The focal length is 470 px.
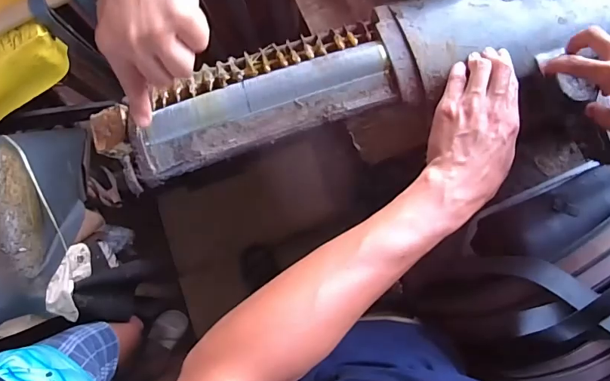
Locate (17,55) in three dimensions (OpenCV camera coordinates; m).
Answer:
(-0.532, -0.244, 0.715)

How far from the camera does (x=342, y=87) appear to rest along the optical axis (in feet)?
1.405

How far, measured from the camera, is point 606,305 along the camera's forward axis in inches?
19.22

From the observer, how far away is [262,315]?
12.30 inches

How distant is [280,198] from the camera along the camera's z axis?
135.2 cm

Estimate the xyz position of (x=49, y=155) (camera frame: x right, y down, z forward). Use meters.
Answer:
(-0.545, -0.070, 0.888)

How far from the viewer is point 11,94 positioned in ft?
2.579

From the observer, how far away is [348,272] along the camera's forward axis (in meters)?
0.327

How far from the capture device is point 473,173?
354mm

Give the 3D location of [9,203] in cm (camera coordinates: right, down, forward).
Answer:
(-51.9, 2.9, 70.1)

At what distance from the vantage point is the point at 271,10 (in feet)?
3.187

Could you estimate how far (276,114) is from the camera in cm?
42.9
